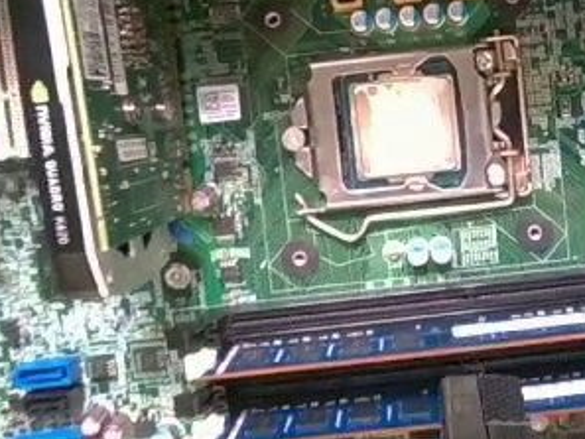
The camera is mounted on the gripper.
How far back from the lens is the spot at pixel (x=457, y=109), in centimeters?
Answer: Approx. 23.5 cm
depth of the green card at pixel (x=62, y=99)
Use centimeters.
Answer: Approx. 18.1 cm
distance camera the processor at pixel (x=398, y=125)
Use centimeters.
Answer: Approx. 23.8 cm
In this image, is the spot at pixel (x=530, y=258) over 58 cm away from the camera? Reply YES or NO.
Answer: NO
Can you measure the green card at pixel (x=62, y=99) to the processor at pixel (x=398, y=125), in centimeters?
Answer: Approx. 10.1 cm
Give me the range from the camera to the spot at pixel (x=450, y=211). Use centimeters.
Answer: Approx. 24.1 cm
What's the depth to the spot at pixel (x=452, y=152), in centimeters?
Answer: Approx. 23.7 cm
